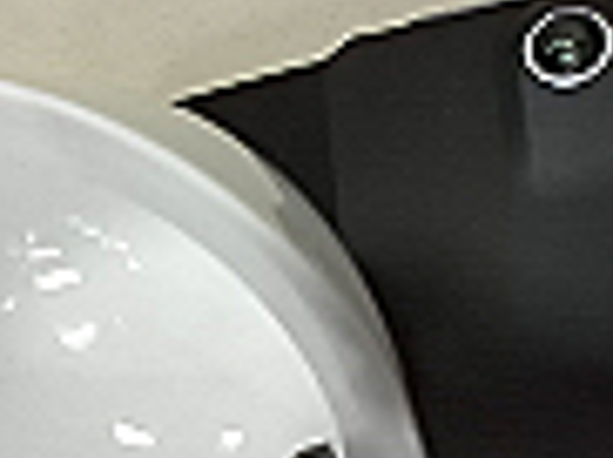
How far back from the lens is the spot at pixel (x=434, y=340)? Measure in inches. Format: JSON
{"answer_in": 16.4}
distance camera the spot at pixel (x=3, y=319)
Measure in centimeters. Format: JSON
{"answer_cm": 17.4}
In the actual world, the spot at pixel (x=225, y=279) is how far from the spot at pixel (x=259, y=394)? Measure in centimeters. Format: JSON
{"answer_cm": 3.3}
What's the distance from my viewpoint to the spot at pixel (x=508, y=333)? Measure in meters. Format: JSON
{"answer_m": 0.402}
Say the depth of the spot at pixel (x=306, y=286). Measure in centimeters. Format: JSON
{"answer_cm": 14.1}
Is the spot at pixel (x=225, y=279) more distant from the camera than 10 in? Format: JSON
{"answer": false}
